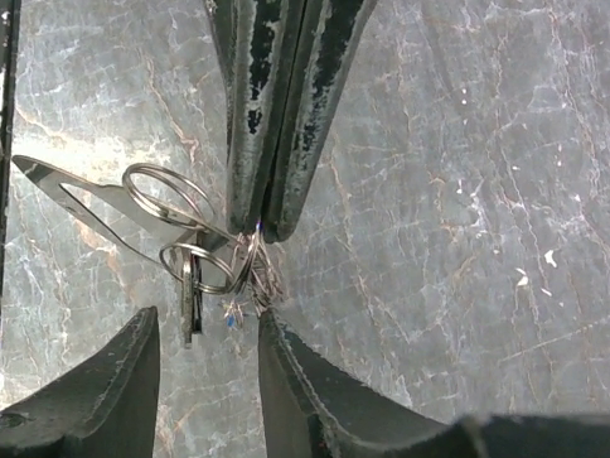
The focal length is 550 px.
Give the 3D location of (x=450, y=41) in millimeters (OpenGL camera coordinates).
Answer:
(95, 126, -392)

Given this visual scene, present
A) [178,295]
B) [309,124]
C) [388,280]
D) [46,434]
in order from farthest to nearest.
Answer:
[388,280], [178,295], [309,124], [46,434]

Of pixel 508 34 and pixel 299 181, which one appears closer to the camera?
pixel 299 181

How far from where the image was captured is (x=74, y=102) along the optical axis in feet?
1.05

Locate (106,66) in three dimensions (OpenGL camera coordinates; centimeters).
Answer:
(-12.4, 10.2, -32.9)

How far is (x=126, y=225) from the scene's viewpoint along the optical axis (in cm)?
32.0

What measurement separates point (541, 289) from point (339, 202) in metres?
0.15

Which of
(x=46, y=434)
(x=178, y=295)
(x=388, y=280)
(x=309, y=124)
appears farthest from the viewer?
(x=388, y=280)

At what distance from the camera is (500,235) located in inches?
15.08

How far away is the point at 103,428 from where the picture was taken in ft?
0.22

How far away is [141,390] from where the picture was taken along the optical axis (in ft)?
0.34

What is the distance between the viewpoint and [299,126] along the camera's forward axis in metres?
0.09

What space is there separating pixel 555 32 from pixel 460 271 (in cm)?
18.2

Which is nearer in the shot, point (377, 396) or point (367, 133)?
point (377, 396)

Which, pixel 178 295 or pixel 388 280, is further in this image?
pixel 388 280

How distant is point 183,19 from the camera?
13.62 inches

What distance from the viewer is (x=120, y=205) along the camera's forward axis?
1.050 ft

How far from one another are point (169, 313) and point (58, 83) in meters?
0.16

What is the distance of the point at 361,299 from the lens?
352 millimetres

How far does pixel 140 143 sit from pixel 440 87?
0.20m

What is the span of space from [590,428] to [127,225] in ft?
1.02

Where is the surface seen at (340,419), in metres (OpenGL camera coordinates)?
(0.005, -0.026, -0.076)

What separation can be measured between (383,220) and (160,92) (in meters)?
0.16
